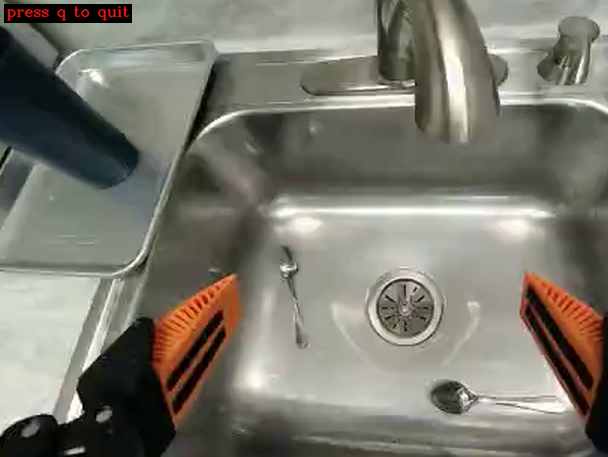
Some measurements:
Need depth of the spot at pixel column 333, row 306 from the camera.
57.1 cm.
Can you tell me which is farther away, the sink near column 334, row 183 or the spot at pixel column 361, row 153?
The sink near column 334, row 183.
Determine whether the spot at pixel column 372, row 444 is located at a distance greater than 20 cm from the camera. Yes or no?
Yes.
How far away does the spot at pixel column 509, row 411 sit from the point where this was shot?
43.7 cm.
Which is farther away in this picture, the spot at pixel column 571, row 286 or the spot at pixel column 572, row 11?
The spot at pixel column 571, row 286.
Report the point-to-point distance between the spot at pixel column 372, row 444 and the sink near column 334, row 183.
36.9 cm.
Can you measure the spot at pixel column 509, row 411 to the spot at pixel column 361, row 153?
39.7 cm.
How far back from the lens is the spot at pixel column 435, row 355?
49.8 cm.
